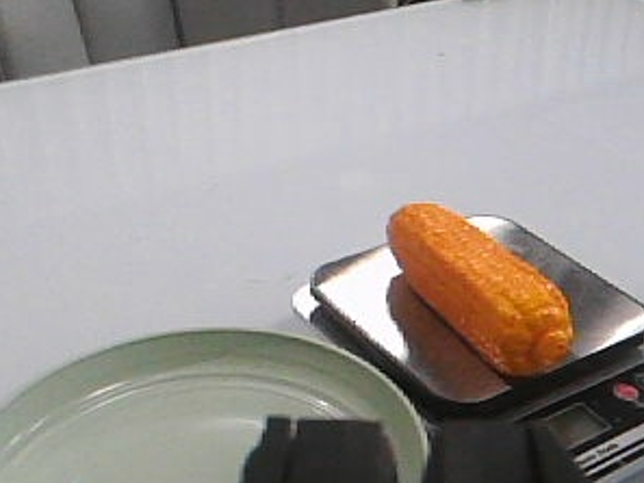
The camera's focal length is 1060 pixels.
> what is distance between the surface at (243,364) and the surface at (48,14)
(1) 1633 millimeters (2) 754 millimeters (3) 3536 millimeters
2
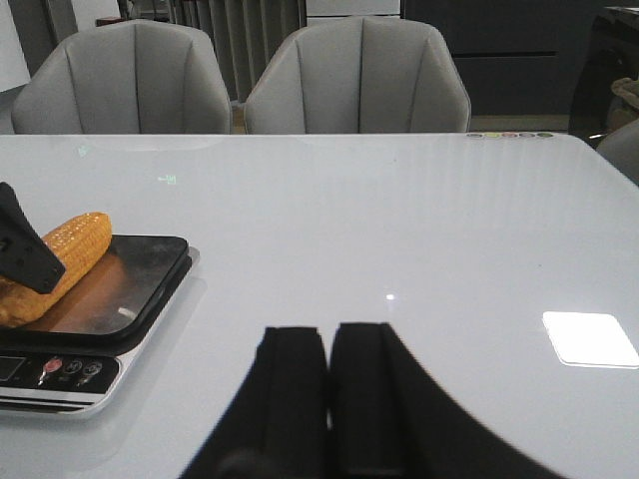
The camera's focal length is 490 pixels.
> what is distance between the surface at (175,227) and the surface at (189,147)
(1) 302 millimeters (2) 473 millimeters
1
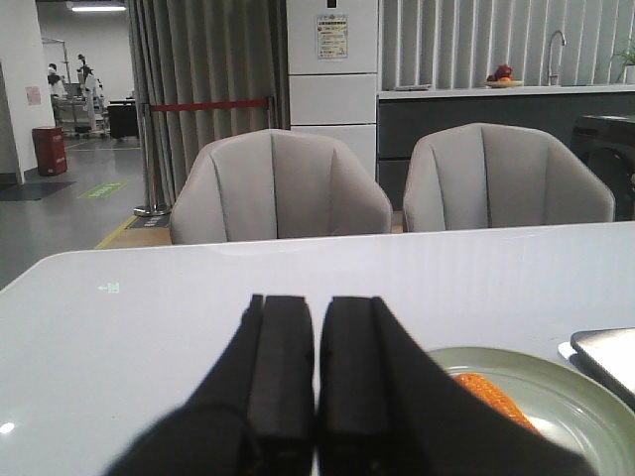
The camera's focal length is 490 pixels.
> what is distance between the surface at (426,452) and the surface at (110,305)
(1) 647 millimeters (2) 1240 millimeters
1
